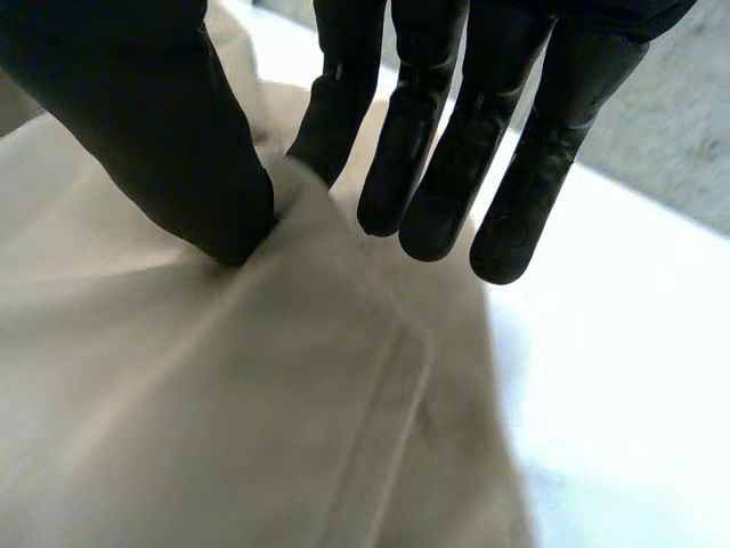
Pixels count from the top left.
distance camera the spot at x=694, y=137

Roughly 48.5 cm from the viewpoint.

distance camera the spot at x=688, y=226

Roughly 45.6 cm from the viewpoint.

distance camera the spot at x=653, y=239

Roughly 37.4 cm from the viewpoint.

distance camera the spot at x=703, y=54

Roughly 46.4 cm from the viewpoint.

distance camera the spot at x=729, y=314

Roughly 28.0 cm from the viewpoint.

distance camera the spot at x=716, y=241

Roughly 44.3 cm from the viewpoint.

